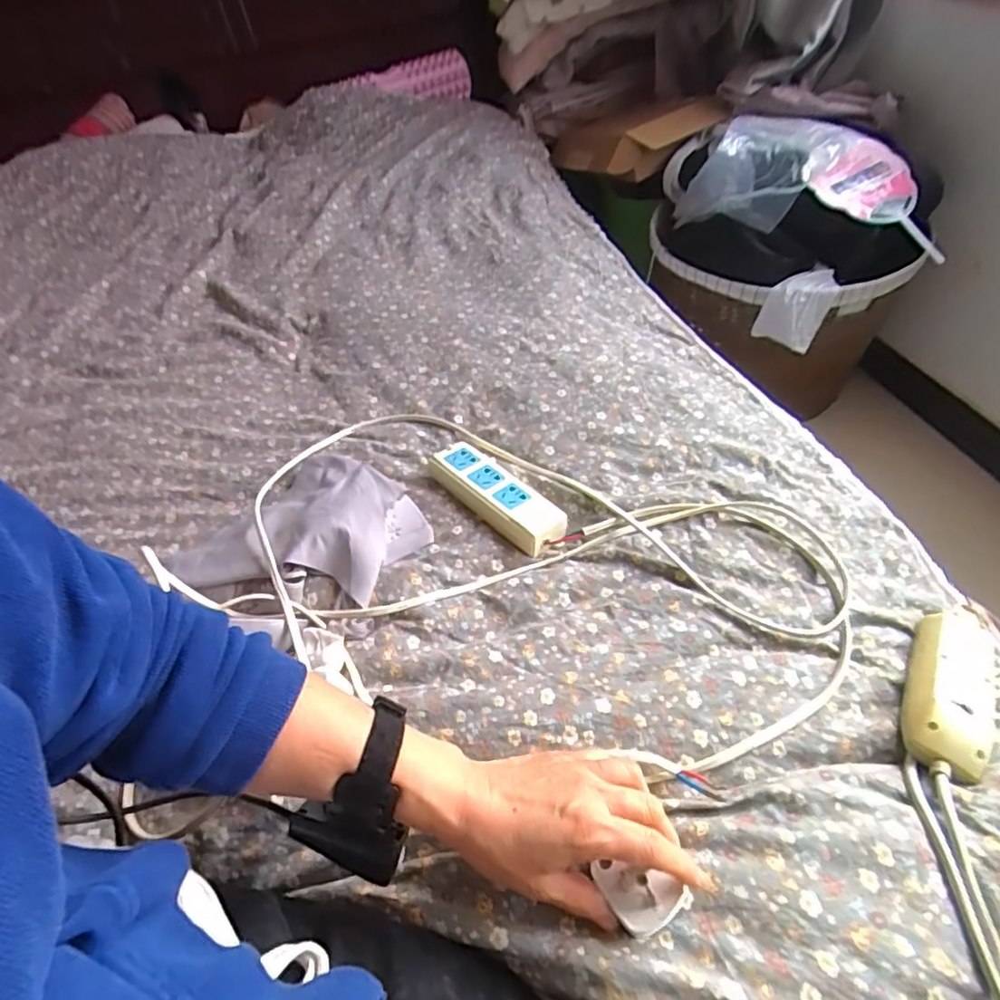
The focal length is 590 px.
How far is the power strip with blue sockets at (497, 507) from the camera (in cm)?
64.1
